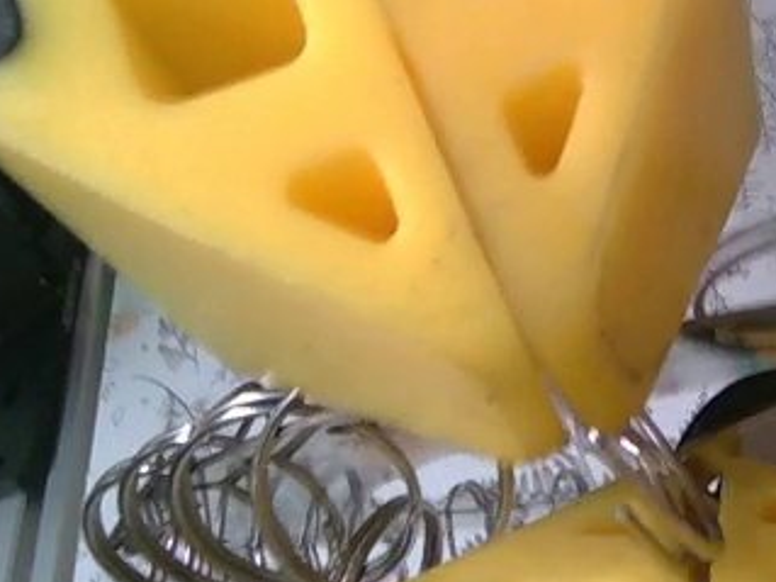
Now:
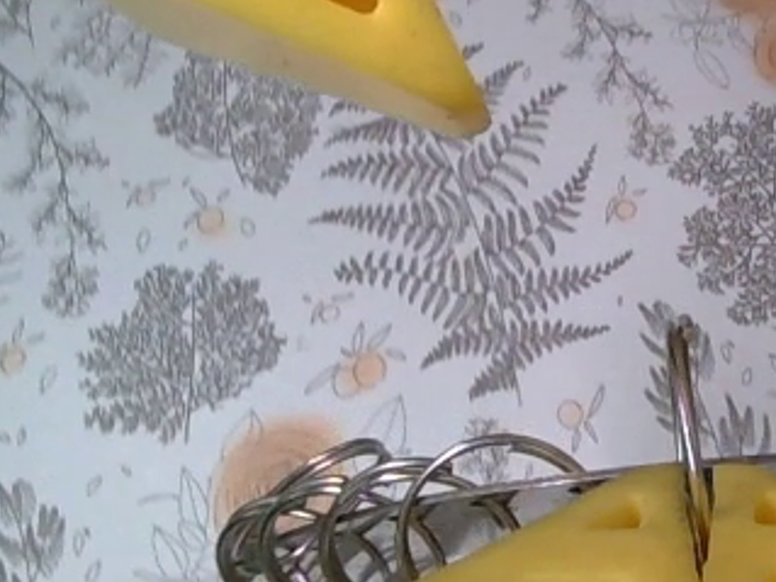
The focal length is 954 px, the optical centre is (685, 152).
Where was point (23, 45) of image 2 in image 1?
[189, 369]
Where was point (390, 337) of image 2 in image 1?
out of view
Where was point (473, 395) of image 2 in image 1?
out of view
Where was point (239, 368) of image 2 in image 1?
out of view
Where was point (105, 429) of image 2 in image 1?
out of view
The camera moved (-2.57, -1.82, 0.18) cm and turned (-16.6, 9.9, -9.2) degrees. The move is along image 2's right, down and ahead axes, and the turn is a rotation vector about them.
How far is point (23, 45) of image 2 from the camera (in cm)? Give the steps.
Same point in image 1: (189, 369)
Lens distortion: too large to triangulate
Estimated depth ≈ 36.0 cm
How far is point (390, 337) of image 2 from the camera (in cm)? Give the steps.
Same point in image 1: out of view, so can't triangulate
Estimated depth ≈ 31.2 cm
